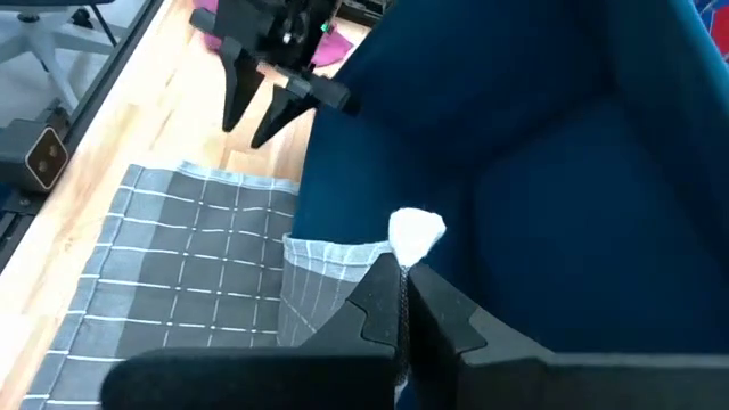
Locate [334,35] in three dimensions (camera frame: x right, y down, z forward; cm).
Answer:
(-5.1, -27.8, 60.1)

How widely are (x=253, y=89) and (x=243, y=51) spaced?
4.5 cm

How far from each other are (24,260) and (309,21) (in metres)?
0.318

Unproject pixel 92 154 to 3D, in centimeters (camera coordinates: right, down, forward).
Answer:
(-27.7, -5.3, 37.2)

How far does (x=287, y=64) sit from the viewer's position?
34.7 centimetres

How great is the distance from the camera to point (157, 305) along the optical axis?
0.317 metres

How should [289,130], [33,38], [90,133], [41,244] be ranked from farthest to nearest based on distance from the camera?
1. [33,38]
2. [289,130]
3. [90,133]
4. [41,244]

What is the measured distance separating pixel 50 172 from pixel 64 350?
15.9cm

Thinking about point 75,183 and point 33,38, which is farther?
point 33,38

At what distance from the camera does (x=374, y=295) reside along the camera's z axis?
78 mm

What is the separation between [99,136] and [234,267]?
20.4cm

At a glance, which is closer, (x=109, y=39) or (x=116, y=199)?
(x=116, y=199)

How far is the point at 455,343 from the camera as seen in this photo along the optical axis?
0.062 m

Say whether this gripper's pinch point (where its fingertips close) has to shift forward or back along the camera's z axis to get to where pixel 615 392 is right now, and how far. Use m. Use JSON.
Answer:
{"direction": "back", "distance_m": 0.073}

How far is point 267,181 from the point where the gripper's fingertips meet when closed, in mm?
342

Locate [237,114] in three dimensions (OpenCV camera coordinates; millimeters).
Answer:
(-137, -98, 396)

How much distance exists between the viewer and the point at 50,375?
0.269m

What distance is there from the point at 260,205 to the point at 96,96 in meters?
0.225

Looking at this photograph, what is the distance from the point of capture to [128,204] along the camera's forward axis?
357mm

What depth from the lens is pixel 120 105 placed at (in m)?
0.415

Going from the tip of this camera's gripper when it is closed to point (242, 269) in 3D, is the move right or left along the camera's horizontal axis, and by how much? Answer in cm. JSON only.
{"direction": "left", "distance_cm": 13.1}

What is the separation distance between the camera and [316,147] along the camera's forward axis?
323 mm

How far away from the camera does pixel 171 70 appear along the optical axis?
47.3cm

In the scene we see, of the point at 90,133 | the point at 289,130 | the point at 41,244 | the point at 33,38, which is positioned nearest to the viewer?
the point at 41,244

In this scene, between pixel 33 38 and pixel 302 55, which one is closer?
pixel 302 55

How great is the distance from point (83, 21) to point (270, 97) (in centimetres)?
155.3

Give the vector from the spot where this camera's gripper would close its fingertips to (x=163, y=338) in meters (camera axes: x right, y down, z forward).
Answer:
(-0.179, 0.092, 0.197)
